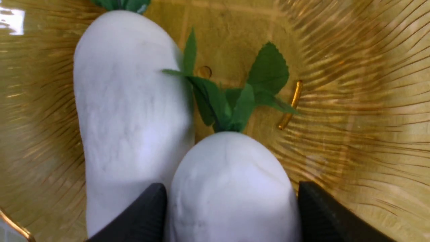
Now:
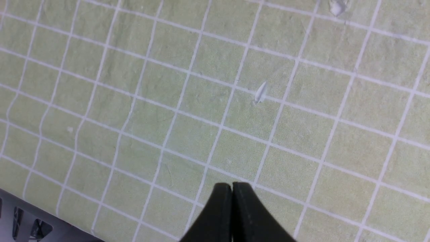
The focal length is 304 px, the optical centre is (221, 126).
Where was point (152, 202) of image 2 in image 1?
out of view
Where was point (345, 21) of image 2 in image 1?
out of view
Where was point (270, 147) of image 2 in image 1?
out of view
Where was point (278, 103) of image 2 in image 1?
out of view
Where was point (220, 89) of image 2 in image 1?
out of view
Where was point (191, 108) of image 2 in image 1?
out of view
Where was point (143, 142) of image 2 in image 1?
out of view
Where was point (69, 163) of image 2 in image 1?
out of view
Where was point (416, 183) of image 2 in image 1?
out of view
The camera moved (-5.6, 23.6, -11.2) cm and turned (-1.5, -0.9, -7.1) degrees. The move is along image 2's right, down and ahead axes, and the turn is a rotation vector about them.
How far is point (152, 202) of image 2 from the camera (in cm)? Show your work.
In image 1: out of view, so can't triangulate
Estimated depth ≈ 31.7 cm
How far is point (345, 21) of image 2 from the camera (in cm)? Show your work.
In image 1: out of view, so can't triangulate
Estimated depth ≈ 27.0 cm
